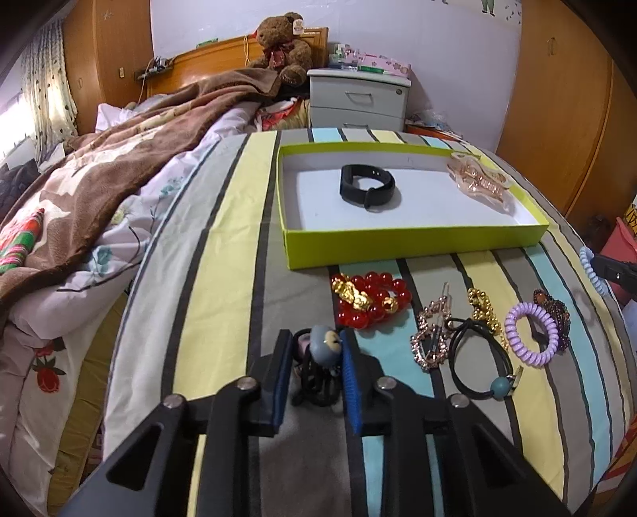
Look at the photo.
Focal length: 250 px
Locate the green box with one point. Don't guess: give "absent" if it isn't shown. (413, 245)
Locate the bed and estimate the distance from the camera (inches). Don't guess: give "absent" if it isn't shown. (119, 166), 16.0 in
